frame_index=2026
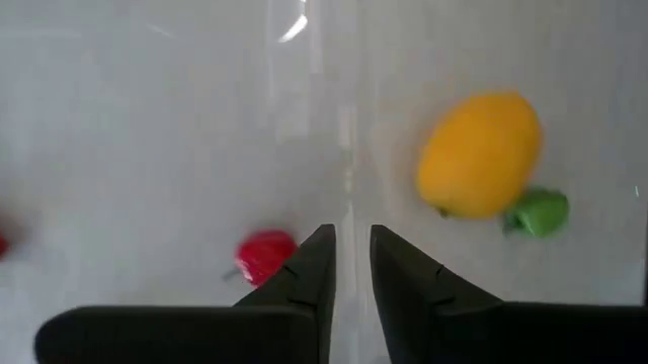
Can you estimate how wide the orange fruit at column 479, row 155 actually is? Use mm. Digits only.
55

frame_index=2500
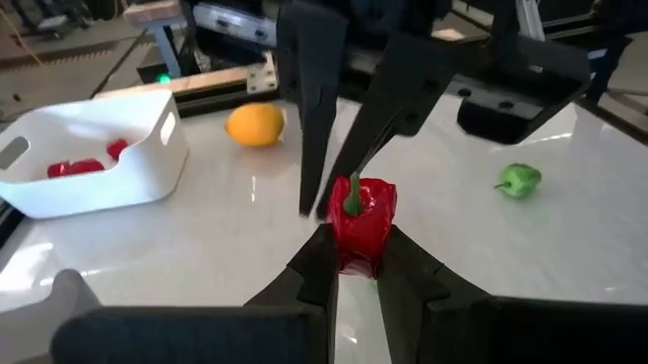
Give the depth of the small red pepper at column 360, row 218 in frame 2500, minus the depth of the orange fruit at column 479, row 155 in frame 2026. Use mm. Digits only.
-68

